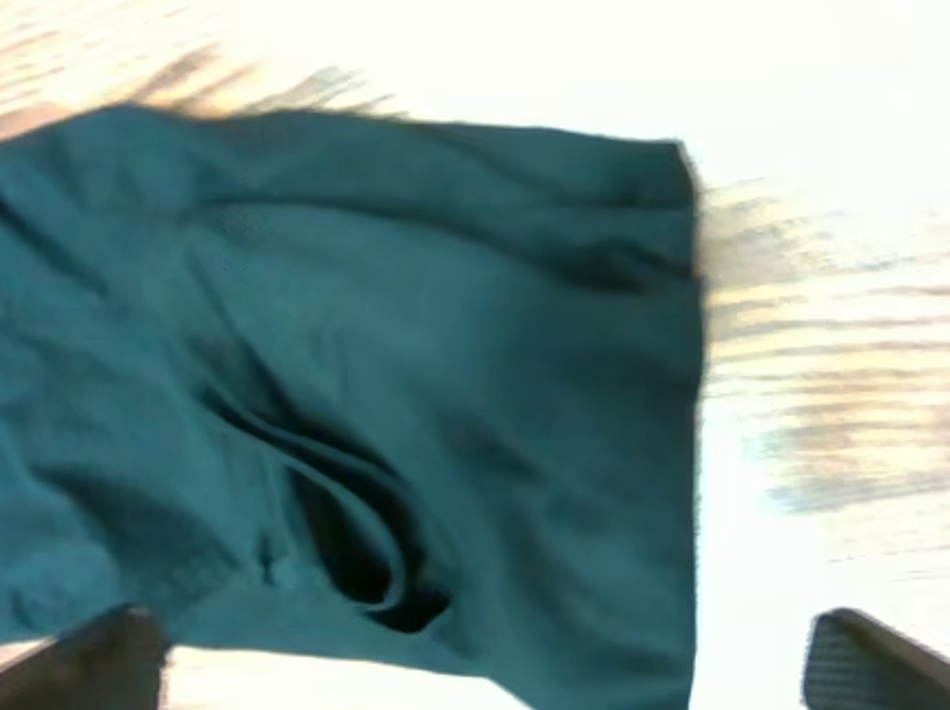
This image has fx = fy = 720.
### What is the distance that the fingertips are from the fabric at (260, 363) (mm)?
203mm

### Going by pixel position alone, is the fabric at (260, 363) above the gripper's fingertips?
yes

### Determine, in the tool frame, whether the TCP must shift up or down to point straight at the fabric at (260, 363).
down

